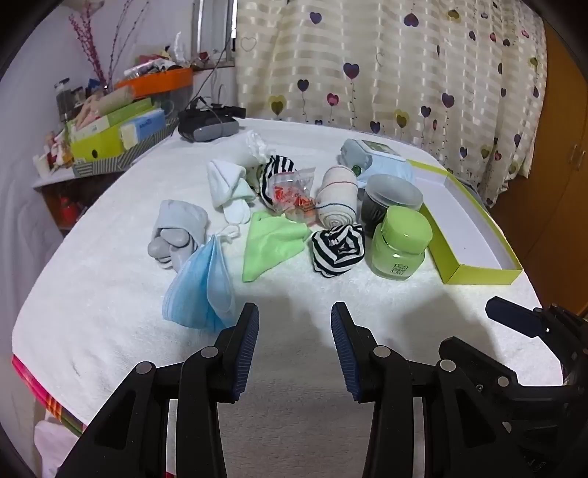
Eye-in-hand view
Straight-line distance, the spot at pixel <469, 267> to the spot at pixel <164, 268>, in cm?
32.0 cm

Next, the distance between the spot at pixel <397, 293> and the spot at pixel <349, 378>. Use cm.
15.1 cm

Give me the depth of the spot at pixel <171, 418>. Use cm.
10.8 cm

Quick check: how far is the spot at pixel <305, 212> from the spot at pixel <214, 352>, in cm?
19.1 cm

